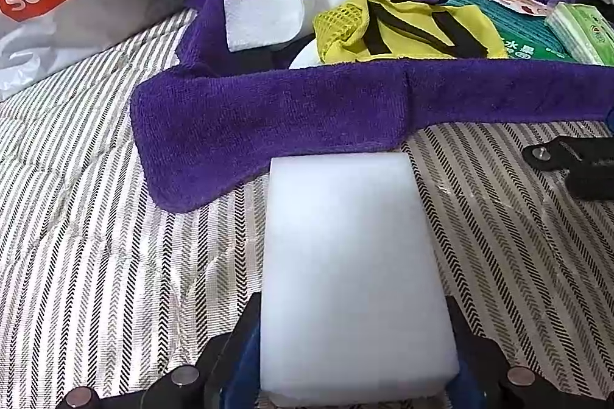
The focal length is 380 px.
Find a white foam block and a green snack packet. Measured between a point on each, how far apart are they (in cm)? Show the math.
White foam block: pixel (355, 318), depth ≈ 9.3 cm
Green snack packet: pixel (592, 41), depth ≈ 20.6 cm
Difference across the image ≈ 22.4 cm
Depth difference = 20.6 - 9.3 = 11.3 cm
Distance = √(difference across the image² + depth difference²) = √(22.4² + 11.3²) = 25.1 cm
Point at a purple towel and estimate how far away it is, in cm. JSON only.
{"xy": [209, 128], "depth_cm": 14.9}
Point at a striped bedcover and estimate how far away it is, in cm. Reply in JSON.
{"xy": [105, 291], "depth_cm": 12.4}
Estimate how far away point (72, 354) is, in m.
0.106
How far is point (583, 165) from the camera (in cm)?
15.8
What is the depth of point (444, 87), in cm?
16.8
